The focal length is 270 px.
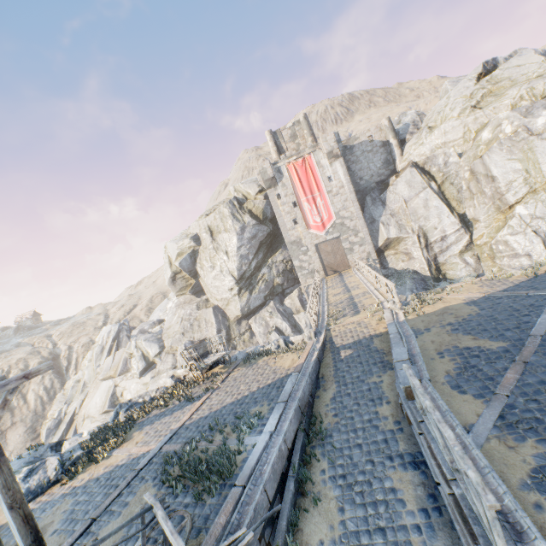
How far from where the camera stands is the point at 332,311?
53.7 feet

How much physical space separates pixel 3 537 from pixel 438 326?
14.6 m

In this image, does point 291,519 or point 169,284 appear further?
point 169,284

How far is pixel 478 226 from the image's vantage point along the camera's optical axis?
963 inches

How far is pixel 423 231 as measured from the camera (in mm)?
27847

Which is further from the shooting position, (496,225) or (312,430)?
(496,225)

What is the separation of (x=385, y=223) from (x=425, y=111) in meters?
44.8

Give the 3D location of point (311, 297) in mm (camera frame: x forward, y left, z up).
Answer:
(16999, -2387, -1539)

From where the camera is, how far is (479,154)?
24.5m

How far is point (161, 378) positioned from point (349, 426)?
1071 centimetres

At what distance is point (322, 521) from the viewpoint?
20.4 feet

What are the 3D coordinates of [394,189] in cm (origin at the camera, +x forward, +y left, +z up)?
(3033, -1347, 930)

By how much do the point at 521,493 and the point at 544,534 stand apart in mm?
567

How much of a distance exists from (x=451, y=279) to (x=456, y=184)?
30.8 ft

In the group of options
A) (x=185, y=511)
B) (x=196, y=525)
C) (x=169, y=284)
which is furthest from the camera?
(x=169, y=284)

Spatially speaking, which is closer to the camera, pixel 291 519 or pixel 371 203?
pixel 291 519

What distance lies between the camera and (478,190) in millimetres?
24478

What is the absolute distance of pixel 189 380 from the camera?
13.6 m

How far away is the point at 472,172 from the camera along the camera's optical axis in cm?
2505

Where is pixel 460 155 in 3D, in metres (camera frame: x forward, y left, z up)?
(26.75, -18.33, 11.56)

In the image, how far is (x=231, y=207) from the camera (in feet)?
112

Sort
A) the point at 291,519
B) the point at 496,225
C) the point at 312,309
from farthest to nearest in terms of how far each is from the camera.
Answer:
the point at 496,225
the point at 312,309
the point at 291,519

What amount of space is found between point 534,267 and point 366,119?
75.8 meters
